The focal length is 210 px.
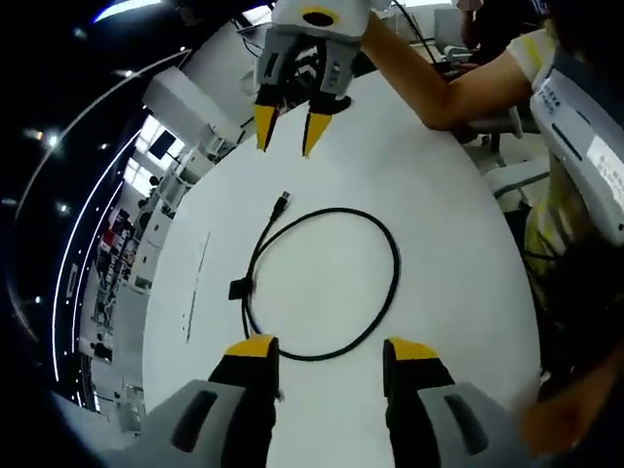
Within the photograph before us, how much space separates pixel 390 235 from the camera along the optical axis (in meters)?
0.225

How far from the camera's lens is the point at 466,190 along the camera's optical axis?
200 mm

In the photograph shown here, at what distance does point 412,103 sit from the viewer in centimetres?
24.6

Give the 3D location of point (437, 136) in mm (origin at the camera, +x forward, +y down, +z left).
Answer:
(257, -162, -171)

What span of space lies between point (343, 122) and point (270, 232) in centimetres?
28.2

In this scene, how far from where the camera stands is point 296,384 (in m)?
0.200

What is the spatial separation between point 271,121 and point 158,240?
2.417 metres

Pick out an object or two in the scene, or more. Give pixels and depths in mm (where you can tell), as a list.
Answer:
- white round table [439,195]: 218 mm
- black charging cable [394,261]

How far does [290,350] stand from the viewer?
226mm

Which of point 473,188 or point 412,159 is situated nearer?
point 473,188

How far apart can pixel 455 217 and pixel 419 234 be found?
0.047 m

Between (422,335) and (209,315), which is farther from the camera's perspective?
(209,315)

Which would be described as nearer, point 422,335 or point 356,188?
point 422,335

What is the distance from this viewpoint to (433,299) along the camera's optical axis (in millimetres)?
175

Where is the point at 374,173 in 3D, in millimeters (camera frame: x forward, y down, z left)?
(286, -99, -70)

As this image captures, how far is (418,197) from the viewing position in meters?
0.232

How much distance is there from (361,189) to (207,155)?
3.247 metres

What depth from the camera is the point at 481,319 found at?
0.140m
